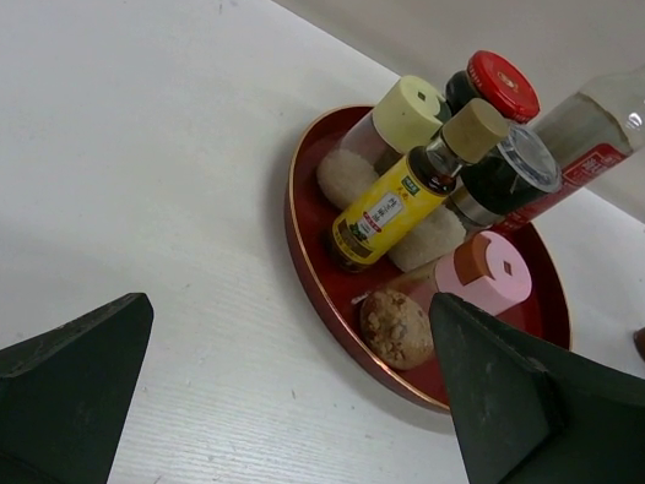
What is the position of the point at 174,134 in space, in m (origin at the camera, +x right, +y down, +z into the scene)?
(-0.109, -0.079, 0.349)

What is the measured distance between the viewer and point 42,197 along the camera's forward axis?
27.1cm

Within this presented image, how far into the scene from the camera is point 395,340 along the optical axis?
32.6cm

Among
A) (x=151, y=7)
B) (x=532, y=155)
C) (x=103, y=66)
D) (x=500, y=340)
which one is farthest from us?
(x=151, y=7)

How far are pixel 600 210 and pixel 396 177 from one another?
0.53 meters

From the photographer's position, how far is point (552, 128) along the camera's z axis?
1.266 ft

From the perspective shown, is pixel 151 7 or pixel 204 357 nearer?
pixel 204 357

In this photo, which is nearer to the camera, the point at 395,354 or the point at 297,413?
the point at 297,413

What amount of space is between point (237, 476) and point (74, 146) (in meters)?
0.22

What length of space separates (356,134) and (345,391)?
0.19 meters

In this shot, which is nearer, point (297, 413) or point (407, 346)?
point (297, 413)

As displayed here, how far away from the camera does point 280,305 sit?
1.050 feet

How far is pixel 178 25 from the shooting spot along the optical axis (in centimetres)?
41.7

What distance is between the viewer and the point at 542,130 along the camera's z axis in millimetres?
393

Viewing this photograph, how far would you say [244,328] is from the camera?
0.975ft

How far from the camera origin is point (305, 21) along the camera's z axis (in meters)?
0.54

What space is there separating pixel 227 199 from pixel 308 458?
182mm

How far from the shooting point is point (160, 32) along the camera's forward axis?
15.75 inches

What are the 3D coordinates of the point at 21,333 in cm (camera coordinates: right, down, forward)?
(-15.0, 4.6, 23.0)

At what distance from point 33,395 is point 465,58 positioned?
618 mm

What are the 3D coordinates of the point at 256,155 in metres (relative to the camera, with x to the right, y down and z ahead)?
(-0.053, -0.070, 0.383)

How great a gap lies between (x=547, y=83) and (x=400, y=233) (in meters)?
0.42

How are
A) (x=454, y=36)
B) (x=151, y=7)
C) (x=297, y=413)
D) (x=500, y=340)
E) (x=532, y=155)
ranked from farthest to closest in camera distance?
1. (x=454, y=36)
2. (x=151, y=7)
3. (x=532, y=155)
4. (x=297, y=413)
5. (x=500, y=340)
